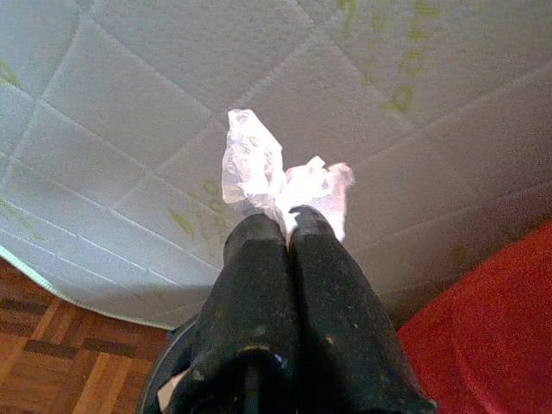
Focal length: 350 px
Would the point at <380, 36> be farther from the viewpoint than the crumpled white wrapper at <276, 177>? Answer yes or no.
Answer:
yes
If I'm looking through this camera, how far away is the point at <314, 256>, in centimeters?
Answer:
6.8
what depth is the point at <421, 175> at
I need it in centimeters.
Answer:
24.2
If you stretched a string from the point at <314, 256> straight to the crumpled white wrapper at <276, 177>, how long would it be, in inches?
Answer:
1.4
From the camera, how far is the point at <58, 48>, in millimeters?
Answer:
213
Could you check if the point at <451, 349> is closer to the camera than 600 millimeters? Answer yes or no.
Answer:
yes
